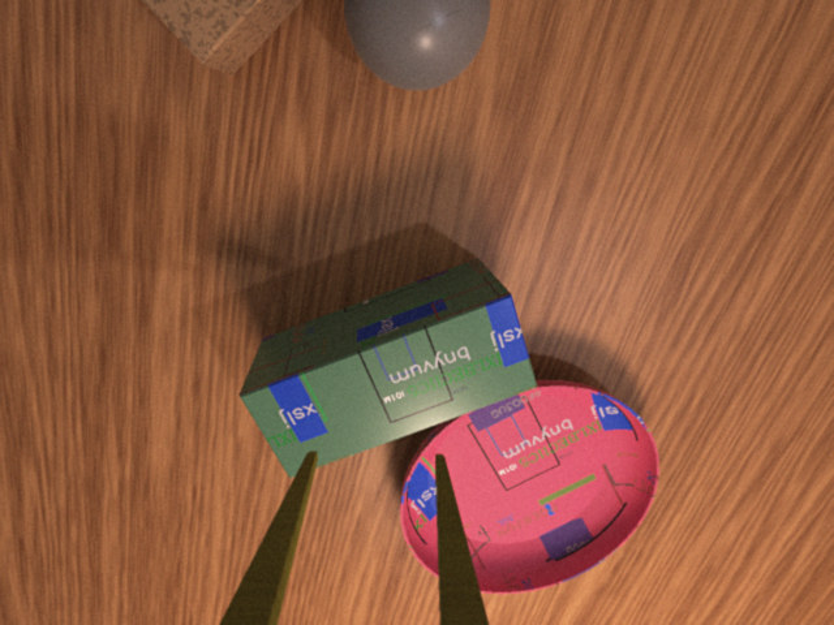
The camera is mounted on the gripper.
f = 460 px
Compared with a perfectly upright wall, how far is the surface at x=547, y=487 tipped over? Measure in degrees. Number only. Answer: 90
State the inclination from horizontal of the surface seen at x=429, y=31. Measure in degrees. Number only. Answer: 23
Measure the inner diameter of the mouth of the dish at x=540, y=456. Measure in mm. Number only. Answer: 137
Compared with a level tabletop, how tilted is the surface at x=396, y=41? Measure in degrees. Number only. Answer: 37
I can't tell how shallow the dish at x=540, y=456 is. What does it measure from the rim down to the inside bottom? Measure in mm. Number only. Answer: 20
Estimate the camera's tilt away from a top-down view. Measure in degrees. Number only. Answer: 24
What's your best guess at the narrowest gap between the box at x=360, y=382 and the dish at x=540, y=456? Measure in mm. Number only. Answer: 17
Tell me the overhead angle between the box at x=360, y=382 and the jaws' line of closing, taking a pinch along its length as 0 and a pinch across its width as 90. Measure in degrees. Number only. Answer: 21
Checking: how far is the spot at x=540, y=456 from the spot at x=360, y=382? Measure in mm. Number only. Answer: 135
